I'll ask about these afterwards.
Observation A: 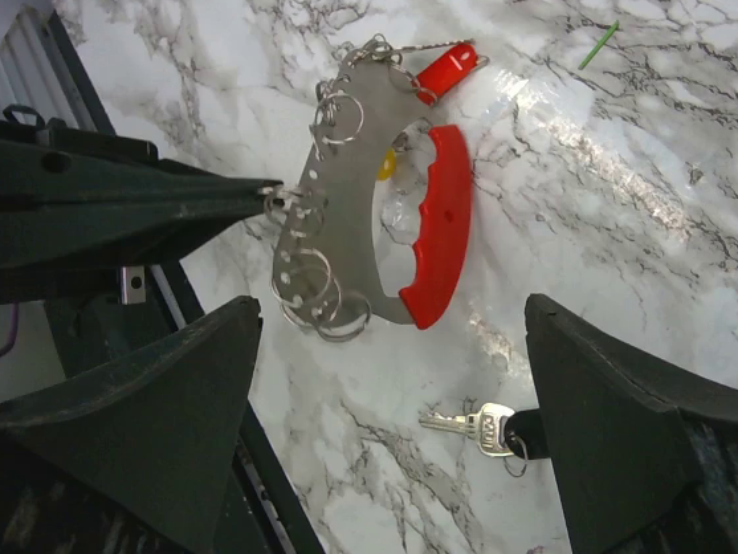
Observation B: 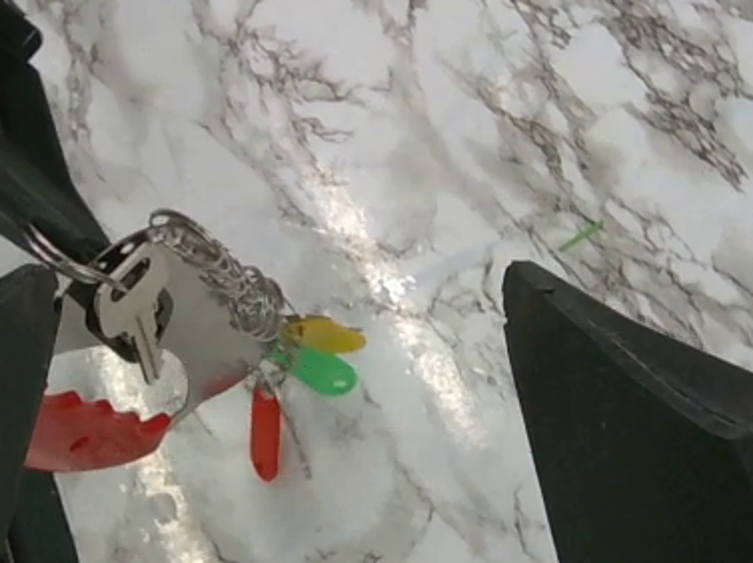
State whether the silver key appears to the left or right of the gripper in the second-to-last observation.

right

